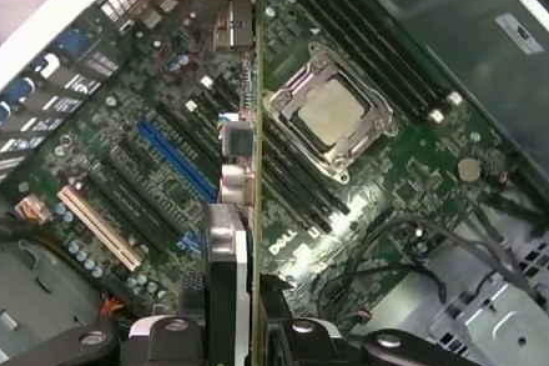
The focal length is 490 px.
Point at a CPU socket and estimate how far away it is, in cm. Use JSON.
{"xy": [328, 111], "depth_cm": 39.4}
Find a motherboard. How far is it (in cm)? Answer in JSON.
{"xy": [371, 134], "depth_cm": 39.7}
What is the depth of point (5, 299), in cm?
29.6
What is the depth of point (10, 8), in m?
0.412
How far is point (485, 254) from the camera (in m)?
0.343
